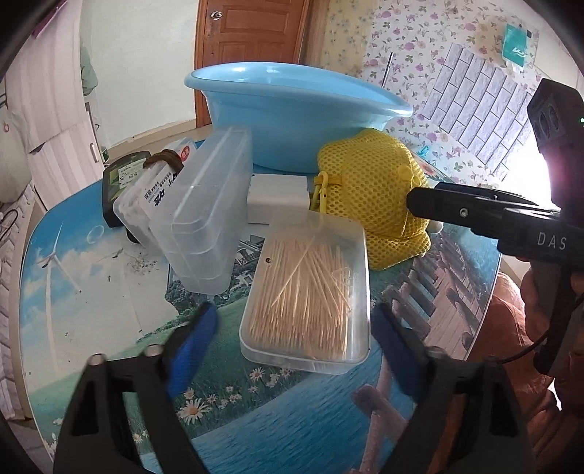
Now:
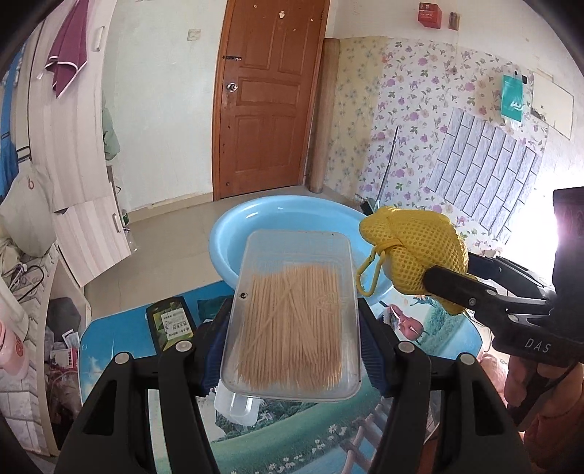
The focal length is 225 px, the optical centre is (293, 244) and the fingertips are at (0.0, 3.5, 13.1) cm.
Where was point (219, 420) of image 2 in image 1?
[171, 292]
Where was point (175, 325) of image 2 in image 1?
[132, 174]
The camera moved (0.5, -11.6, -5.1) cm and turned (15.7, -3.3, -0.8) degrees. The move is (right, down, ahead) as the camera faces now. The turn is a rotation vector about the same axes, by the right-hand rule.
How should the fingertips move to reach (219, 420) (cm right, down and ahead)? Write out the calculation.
Match in image 1: (171, 292)
Lens distortion: too large to triangulate
Depth: about 16.5 cm
Right of the camera: about -7.4 cm
Down from the camera: about 17.8 cm
From the fingertips = (right, down, depth) - fingertips = (-7.4, 17.8, 16.5) - (0.0, 3.5, 13.1) = (-7.4, 14.3, 3.4) cm
Between the fingers? no
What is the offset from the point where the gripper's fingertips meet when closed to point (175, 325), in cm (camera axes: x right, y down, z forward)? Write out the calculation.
Match in image 1: (132, 174)
Lens distortion: too large to triangulate
Depth: about 22.9 cm
Right of the camera: about -14.1 cm
Down from the camera: about 9.7 cm
From the fingertips = (right, down, depth) - fingertips = (-14.1, 9.7, 22.9) - (0.0, 3.5, 13.1) = (-14.1, 6.2, 9.8) cm
Between the fingers? no
